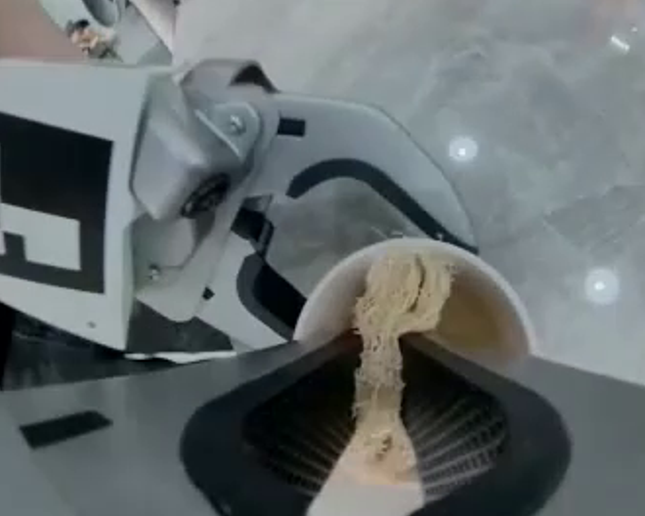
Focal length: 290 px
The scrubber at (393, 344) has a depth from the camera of one hundred nine millimetres.
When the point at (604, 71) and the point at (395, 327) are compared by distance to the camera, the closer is the point at (395, 327).
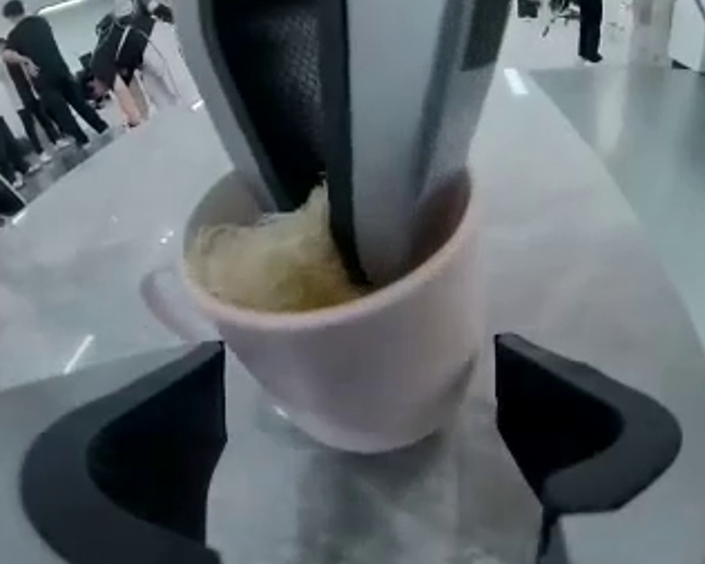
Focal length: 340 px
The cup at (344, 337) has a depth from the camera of seventy-nine millimetres.
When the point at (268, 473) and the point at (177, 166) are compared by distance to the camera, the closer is the point at (268, 473).
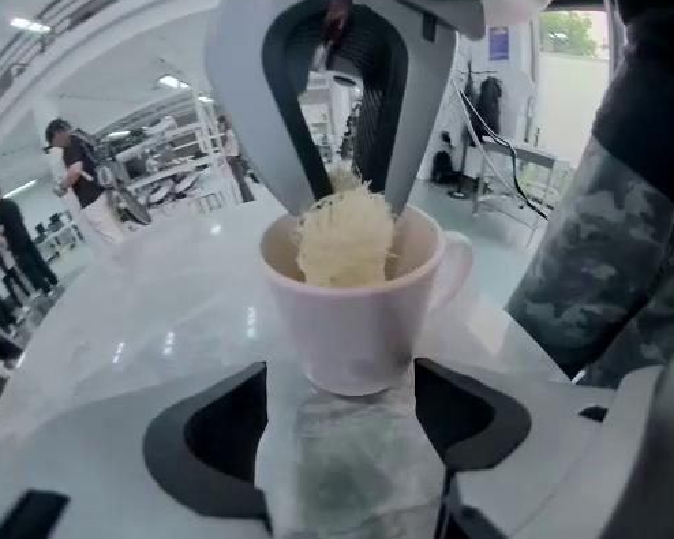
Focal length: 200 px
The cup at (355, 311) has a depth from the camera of seventy-five millimetres.
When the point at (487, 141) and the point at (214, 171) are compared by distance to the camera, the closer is the point at (487, 141).
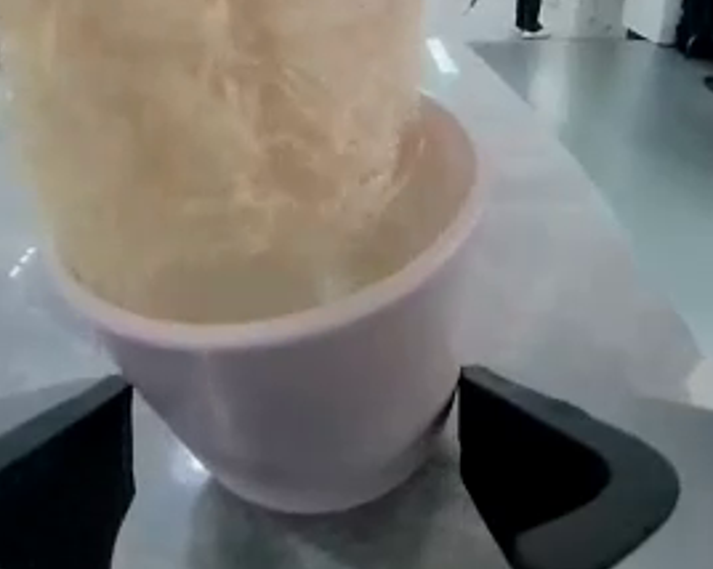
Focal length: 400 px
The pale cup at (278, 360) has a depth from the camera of seventy-three millimetres.
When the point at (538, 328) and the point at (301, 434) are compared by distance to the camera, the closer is the point at (301, 434).
